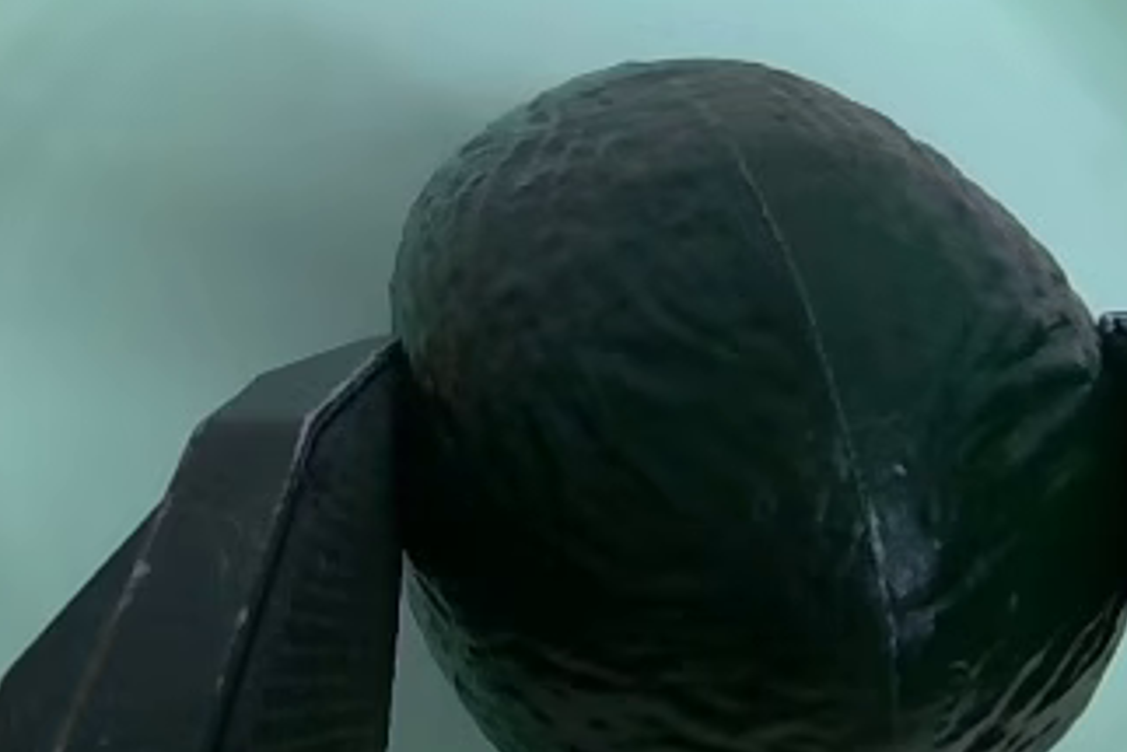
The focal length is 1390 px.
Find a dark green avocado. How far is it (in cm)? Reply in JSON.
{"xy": [761, 473], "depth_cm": 7.7}
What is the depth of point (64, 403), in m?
0.14
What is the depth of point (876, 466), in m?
0.08
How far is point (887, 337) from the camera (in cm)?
8.1
